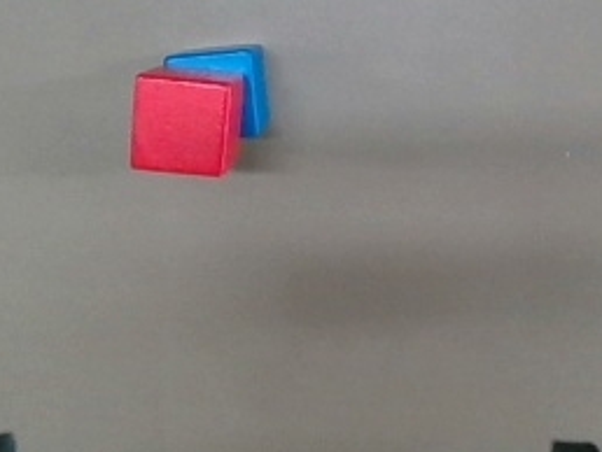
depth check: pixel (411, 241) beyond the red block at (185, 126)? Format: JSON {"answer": true}
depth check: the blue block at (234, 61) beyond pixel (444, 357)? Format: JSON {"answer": false}
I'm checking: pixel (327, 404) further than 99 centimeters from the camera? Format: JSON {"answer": false}
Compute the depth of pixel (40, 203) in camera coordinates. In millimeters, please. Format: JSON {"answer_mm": 579}
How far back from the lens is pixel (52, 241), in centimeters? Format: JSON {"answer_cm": 58.5}
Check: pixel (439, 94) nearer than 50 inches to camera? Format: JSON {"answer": true}
